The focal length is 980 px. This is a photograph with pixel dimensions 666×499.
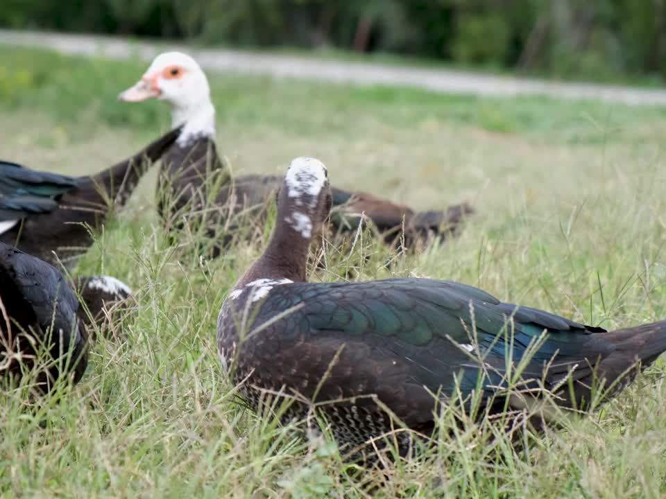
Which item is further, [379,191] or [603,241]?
[379,191]

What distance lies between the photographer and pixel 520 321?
2740 millimetres

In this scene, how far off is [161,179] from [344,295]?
182 cm

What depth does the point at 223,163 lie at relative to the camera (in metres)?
5.09

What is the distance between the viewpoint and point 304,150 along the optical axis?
8190mm

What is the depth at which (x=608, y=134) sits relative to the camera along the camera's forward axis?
29.0 ft

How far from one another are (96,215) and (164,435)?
6.33 feet

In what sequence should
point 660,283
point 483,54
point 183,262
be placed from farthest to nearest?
1. point 483,54
2. point 183,262
3. point 660,283

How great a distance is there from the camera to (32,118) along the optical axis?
30.4 ft

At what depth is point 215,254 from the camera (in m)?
4.31

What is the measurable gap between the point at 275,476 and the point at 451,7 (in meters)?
19.0

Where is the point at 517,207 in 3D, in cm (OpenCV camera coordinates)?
(90, -20, 472)

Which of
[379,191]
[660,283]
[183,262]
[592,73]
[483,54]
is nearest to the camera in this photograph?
[660,283]

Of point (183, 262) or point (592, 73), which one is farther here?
point (592, 73)

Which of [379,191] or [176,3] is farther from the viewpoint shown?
[176,3]

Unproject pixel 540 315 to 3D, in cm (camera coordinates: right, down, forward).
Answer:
(59, 19, 275)

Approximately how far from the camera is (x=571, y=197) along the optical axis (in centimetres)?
566

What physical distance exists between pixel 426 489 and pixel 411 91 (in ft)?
34.0

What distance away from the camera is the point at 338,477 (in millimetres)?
2540

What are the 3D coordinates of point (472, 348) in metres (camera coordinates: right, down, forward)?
(0.38, 0.27, 2.63)

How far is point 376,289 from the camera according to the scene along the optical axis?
2726 mm

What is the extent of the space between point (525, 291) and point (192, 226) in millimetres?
1464

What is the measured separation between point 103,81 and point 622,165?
571cm
